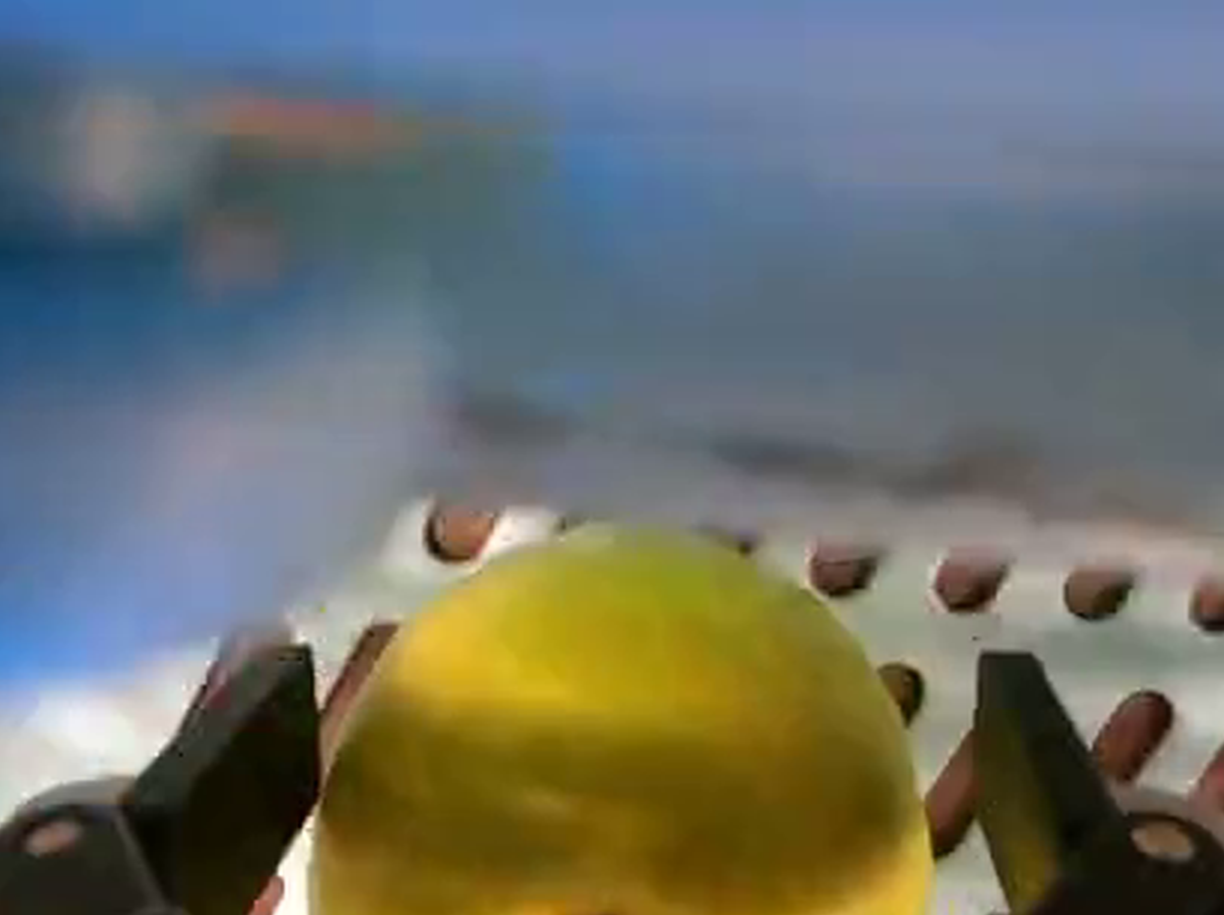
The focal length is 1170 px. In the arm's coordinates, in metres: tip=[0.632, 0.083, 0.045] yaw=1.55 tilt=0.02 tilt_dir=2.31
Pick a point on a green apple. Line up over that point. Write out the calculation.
Green apple: pixel (617, 775)
Going straight down, the gripper lands at: (653, 670)
Gap right in the image ≈ -0.002 m
Gap up in the image ≈ 0.002 m
Image right, in the arm's axes = (cos(yaw), sin(yaw)) = (cos(1.55), sin(1.55)) = (0.021, 1.000)
Image up, in the arm's axes = (-sin(yaw), cos(yaw)) = (-1.000, 0.021)
Move = gap right · image right + gap up · image up = -0.002 · (0.021, 1.000) + 0.002 · (-1.000, 0.021) = (-0.002, -0.002) m
Target = tip + move = (0.632, 0.083) + (-0.002, -0.002) = (0.630, 0.081) m
Distance to move = √((-0.002)² + (-0.002)²) = 0.003 m
Already lined up (within 0.02 m)? 0.003 < 0.02, so yes
